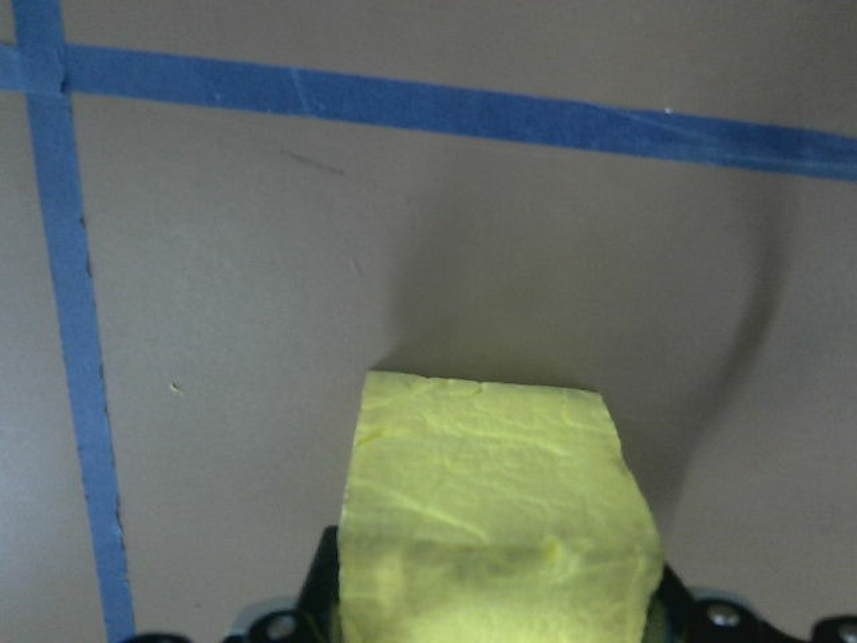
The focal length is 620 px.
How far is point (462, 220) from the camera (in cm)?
14.4
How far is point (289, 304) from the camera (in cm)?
15.4
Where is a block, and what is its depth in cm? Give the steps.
Position in the image: (496, 517)
Edges: (343, 506), (650, 511)
Apparent span = sqrt((650 - 343)^2 + (511 - 506)^2) = 307 px
True span ≈ 5.9 cm
Depth = focal length * true span / apparent span = 620 * 5.9 / 307 = 11.9 cm
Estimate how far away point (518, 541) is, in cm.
10.9
